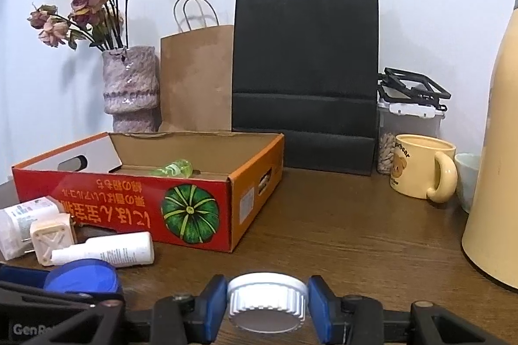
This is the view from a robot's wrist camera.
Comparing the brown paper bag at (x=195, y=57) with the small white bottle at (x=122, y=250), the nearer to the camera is the small white bottle.
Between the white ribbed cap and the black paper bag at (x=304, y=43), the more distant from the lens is the black paper bag.
